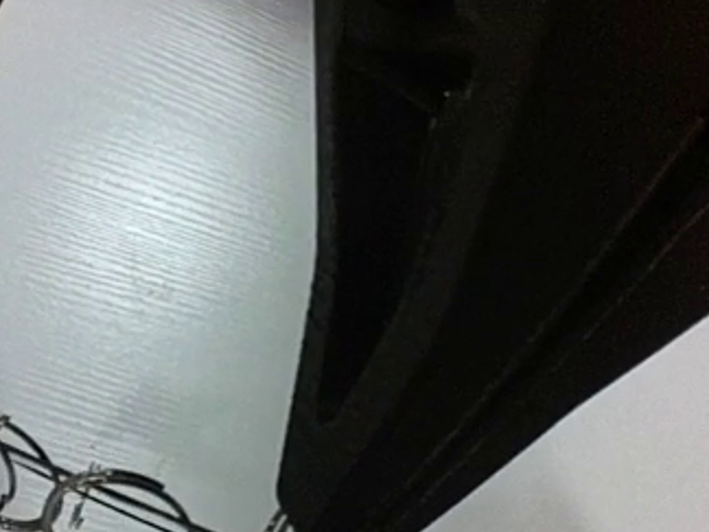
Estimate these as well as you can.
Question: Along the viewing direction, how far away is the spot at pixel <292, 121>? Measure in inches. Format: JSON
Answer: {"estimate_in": 16}

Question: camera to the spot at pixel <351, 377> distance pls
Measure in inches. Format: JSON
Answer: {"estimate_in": 4}

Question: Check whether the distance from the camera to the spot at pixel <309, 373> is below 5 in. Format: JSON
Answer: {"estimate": true}

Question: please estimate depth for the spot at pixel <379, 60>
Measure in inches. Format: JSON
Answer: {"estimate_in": 4}

